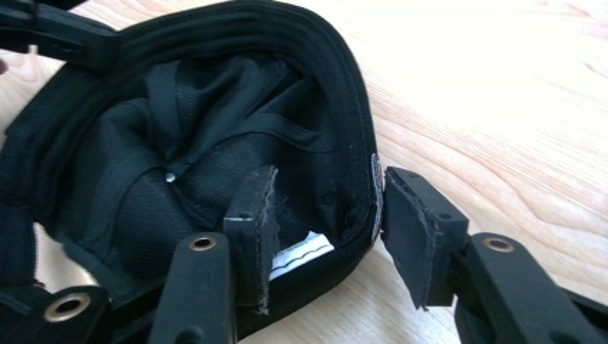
Checking the spot at (591, 267) against the cap at (178, 129), the farther from the camera turns out to be the cap at (178, 129).
The spot at (529, 46) is at a depth of 192 millimeters.
Relative to the camera, the spot at (561, 96) sits at a depth of 168 millimeters.
The spot at (261, 78) sits 191 millimeters from the camera.
